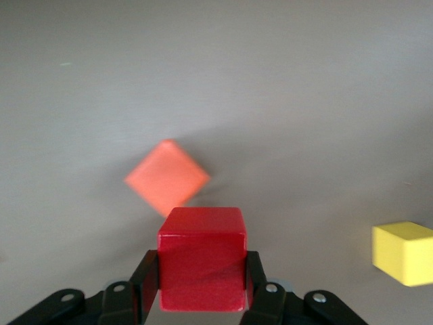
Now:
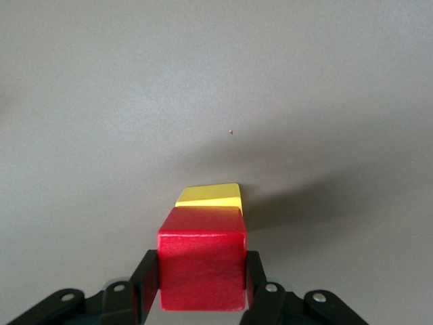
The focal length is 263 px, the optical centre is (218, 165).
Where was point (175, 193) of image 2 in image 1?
[370, 230]
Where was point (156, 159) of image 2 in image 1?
[360, 204]
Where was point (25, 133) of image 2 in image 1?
[263, 184]
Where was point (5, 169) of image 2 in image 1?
hidden
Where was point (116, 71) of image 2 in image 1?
[341, 137]
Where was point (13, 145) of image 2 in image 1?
[252, 194]
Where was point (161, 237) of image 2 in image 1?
moved
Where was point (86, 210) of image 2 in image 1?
[302, 247]
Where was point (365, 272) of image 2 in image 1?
out of view
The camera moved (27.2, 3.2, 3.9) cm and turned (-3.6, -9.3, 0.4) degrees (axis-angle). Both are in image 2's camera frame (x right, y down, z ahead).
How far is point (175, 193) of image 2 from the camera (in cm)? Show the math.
Match in image 1: (370, 230)
Lens distortion: small
Without the rotation = (370, 230) rotated by (3.6, 9.3, -0.4) degrees = (431, 218)
Parallax in x = 431 - 175 = 256 px
Pixels from centre = 431 - 218 = 213 px
Depth = (focal length * move right - pixels from centre * move ahead) / parallax = (263 * 27.2 - 213 * 3.9) / 256 = (7153.6 - 830.7) / 256 = 6322.9 / 256 = 24.7 cm
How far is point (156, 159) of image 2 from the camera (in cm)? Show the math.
Match in image 1: (360, 204)
Lens distortion: small
Without the rotation = (360, 204) rotated by (3.6, 9.3, -0.4) degrees = (420, 189)
Parallax in x = 420 - 156 = 264 px
Pixels from centre = 420 - 218 = 202 px
Depth = (focal length * move right - pixels from centre * move ahead) / parallax = (263 * 27.2 - 202 * 3.9) / 264 = (7153.6 - 787.8) / 264 = 6365.8 / 264 = 24.1 cm
